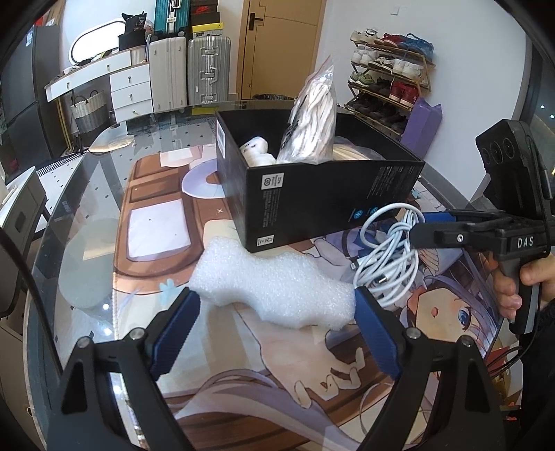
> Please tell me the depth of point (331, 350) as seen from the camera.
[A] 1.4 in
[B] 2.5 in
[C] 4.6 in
[C] 4.6 in
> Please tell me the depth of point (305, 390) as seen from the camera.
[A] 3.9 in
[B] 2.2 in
[A] 3.9 in
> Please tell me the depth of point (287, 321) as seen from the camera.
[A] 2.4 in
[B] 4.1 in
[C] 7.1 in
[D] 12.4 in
[B] 4.1 in
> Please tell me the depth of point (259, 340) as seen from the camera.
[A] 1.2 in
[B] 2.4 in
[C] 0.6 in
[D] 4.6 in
[D] 4.6 in
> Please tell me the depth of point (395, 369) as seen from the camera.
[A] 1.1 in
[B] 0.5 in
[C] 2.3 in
[C] 2.3 in
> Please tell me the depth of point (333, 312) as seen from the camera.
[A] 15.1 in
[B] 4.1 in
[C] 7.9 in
[B] 4.1 in
